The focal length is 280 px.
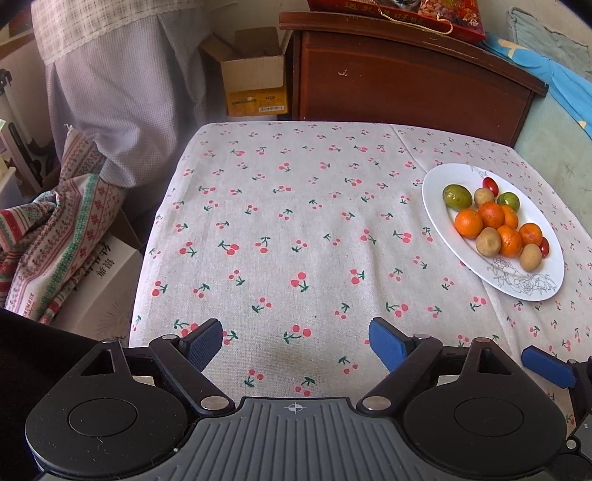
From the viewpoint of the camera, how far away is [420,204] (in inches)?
10.57

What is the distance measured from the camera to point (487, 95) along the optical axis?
337mm

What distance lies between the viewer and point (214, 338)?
124 millimetres

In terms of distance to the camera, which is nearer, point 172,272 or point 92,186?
point 172,272

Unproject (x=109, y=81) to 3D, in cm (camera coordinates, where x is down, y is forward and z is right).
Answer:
(-30.4, 32.6, -32.7)

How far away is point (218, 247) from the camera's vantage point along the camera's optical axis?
0.227 meters

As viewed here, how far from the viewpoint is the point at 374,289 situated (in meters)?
0.206

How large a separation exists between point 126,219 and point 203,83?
1.012 feet

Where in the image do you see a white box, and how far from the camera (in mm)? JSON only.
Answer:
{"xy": [99, 285], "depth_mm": 338}

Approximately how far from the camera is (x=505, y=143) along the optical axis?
16.06 inches

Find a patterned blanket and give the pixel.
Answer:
(55, 229)

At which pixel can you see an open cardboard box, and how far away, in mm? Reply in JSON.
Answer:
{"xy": [255, 77], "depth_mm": 454}

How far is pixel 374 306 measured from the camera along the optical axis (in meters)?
0.197

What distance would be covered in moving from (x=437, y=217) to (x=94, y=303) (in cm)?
45.4

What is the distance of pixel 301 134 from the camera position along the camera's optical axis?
349 mm

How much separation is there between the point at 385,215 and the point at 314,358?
157 mm

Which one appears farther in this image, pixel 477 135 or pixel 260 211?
pixel 477 135

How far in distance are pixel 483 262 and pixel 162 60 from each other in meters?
0.536

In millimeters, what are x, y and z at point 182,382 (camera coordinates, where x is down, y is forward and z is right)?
(35, 67, -32)

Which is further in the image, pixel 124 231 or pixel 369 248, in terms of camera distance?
pixel 124 231
